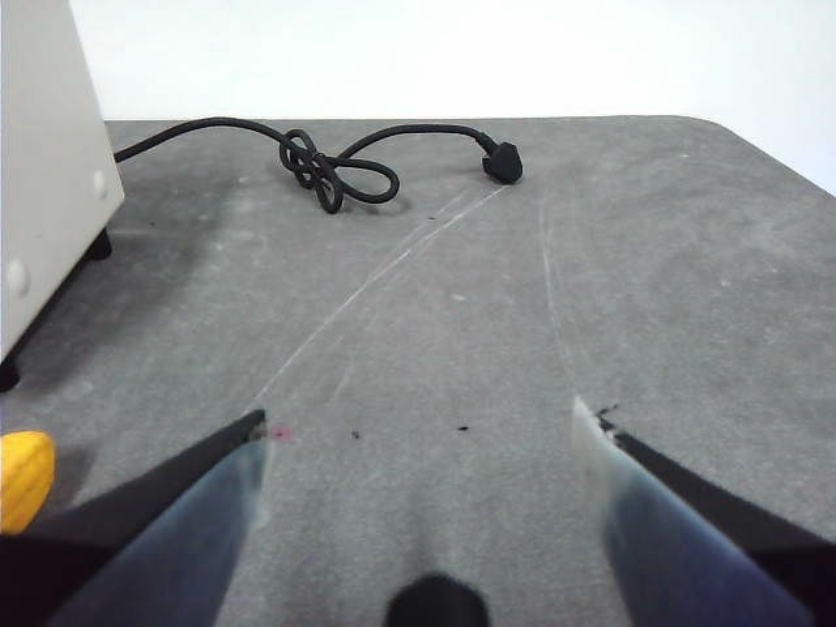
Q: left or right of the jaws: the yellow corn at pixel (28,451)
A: left
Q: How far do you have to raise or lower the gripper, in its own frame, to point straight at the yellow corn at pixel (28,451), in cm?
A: 6.5 down
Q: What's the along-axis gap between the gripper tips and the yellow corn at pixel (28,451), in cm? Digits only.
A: 8.5
